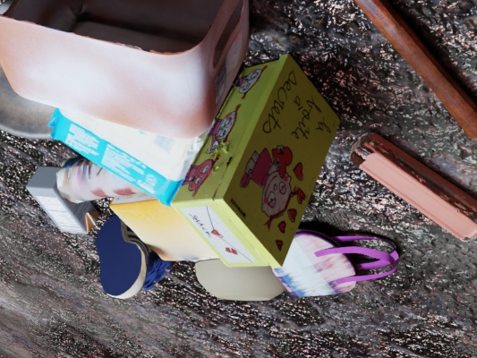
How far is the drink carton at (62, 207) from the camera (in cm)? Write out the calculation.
Edge pixels: (34, 171), (89, 231)
Real size ≈ 13.9 cm
Apparent size = √((89 − 34)² + (231 − 171)²) = 81 px
Focal length ≈ 820 px
Distance from the camera = focal length × real size / apparent size = 820 × 13.9 / 81 = 140.7 cm
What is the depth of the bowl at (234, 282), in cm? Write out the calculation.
Edge pixels: (196, 276), (284, 288)
Real size ≈ 13.8 cm
Apparent size = √((284 − 196)² + (288 − 276)²) = 89 px
Distance from the camera = focal length × real size / apparent size = 820 × 13.8 / 89 = 127.1 cm
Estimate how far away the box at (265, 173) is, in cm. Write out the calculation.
Edge pixels: (310, 80), (218, 257)
Real size ≈ 22.5 cm
Apparent size = √((310 − 218)² + (257 − 80)²) = 199 px
Distance from the camera = focal length × real size / apparent size = 820 × 22.5 / 199 = 92.7 cm
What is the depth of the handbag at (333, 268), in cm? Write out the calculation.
Edge pixels: (283, 261), (394, 271)
Real size ≈ 15.9 cm
Apparent size = √((394 − 283)² + (271 − 261)²) = 111 px
Distance from the camera = focal length × real size / apparent size = 820 × 15.9 / 111 = 117.5 cm
